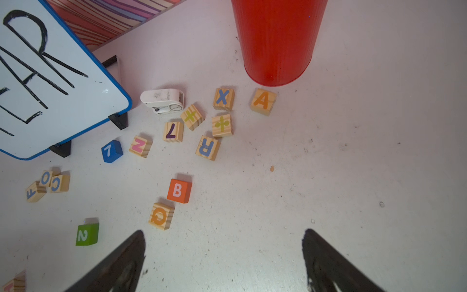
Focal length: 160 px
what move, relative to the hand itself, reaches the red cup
0.053 meters to the right, 0.116 meters up and 0.142 meters forward to get there.

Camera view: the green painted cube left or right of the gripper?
Left, I think.

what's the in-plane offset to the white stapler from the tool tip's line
Roughly 0.103 meters to the left and 0.027 meters up.

